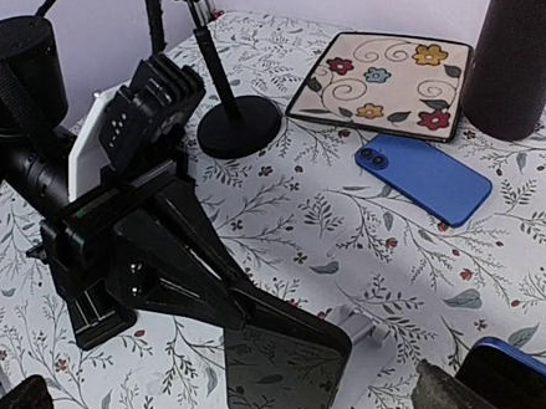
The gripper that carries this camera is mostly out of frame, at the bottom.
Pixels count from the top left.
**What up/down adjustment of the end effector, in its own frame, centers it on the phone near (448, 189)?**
down: 80 mm

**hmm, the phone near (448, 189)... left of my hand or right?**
right

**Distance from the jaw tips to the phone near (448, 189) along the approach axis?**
around 281 mm

